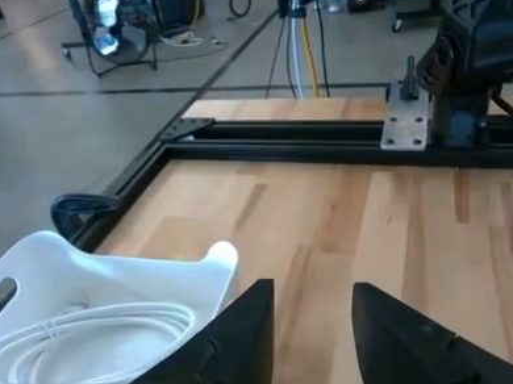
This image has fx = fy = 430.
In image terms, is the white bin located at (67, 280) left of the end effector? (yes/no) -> Yes.
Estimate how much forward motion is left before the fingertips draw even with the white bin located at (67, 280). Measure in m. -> 0.237 m.
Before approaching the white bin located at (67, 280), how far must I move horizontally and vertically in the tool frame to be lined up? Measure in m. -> Left by 0.193 m, down by 0.118 m.
